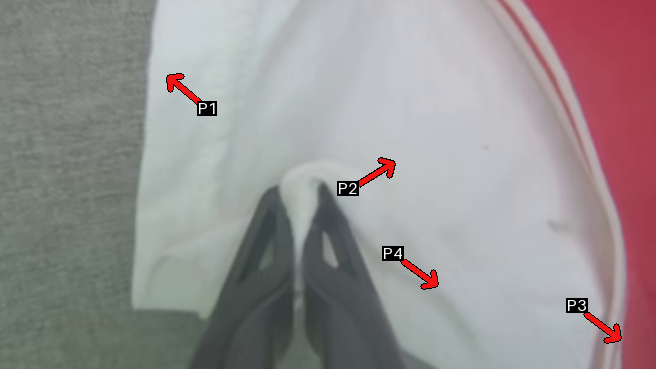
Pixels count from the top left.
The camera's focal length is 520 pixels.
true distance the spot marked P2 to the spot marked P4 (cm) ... 2.9
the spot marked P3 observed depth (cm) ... 13.3
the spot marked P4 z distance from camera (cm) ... 11.8
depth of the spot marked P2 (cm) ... 12.1
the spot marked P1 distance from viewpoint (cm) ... 11.0
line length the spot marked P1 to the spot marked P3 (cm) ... 12.8
